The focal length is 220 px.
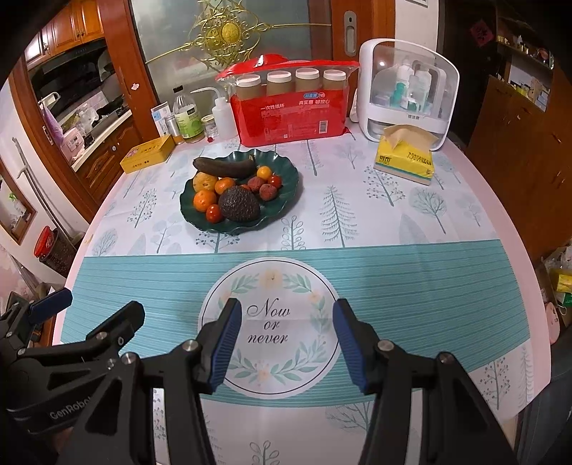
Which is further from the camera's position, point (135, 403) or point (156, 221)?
point (156, 221)

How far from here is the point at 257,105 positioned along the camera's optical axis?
0.41 m

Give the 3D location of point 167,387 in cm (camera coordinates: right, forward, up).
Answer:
(-3.9, 5.3, -4.7)

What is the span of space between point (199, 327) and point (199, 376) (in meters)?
0.24

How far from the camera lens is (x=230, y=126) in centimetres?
54.6

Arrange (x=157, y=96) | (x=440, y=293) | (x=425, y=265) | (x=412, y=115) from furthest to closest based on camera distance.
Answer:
1. (x=157, y=96)
2. (x=412, y=115)
3. (x=425, y=265)
4. (x=440, y=293)

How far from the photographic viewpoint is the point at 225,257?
34.1 cm

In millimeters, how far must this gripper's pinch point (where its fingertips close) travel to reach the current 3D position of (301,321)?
160

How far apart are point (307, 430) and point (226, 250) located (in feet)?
0.96

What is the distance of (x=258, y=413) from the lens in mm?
209

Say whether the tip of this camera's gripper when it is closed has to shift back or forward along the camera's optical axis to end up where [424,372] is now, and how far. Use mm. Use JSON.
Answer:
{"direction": "back", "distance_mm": 68}

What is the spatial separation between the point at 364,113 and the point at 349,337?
54.3 cm

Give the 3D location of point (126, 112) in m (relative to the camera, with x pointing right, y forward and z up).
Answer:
(-1.347, 1.200, 1.125)

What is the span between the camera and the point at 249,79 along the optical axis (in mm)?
368

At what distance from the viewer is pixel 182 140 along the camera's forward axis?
59.6 cm

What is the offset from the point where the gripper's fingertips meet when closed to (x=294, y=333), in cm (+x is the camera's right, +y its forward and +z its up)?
(0.8, 13.7, -7.7)

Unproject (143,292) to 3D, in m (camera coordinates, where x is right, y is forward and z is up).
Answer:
(-0.249, 0.314, -0.080)

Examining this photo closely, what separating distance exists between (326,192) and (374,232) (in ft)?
0.40

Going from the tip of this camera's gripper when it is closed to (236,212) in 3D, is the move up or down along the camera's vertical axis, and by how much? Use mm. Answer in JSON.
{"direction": "up", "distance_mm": 90}

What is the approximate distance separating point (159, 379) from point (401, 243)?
14.18 inches

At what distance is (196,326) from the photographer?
27.8 centimetres

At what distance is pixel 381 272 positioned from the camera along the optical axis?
0.994 feet

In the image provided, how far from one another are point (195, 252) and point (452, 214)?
1.643ft

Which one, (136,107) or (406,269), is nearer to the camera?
(406,269)

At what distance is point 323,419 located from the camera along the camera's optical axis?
0.653 feet

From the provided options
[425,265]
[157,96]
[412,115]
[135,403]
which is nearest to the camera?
[135,403]

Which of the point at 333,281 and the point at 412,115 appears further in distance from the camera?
the point at 412,115
